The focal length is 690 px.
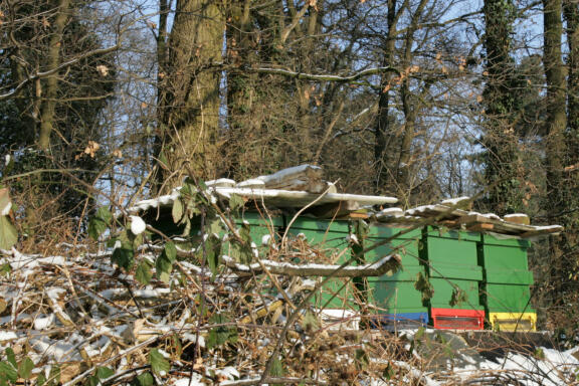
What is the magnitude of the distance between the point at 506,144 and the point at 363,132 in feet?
19.0

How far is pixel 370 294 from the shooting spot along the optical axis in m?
4.73

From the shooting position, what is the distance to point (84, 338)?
429 cm

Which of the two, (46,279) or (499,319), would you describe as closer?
(46,279)

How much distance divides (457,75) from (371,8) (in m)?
8.27

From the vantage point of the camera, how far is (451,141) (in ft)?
50.5

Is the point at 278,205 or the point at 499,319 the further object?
the point at 499,319

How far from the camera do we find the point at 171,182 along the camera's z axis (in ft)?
23.7

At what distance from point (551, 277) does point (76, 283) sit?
10.2 meters

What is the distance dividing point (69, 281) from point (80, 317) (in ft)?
1.31

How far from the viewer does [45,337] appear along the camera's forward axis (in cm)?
443

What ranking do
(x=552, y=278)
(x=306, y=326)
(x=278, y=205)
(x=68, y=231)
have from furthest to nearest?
(x=552, y=278) > (x=278, y=205) > (x=68, y=231) > (x=306, y=326)

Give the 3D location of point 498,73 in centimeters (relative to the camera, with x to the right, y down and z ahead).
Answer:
(378, -216, 1245)

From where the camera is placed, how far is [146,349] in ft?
12.8

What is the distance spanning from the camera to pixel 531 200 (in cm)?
1643

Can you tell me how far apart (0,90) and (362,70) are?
15.4ft

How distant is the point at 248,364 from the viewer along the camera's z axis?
13.1ft

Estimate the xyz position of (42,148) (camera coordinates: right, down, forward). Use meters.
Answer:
(-4.94, -0.88, 14.63)

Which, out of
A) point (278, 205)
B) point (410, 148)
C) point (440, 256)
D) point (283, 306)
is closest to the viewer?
point (283, 306)

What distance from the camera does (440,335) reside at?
4579 mm

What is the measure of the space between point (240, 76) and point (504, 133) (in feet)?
16.6

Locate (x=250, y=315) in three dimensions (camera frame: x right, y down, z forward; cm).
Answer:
(-22, 72, 407)

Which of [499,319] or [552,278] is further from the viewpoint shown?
[552,278]
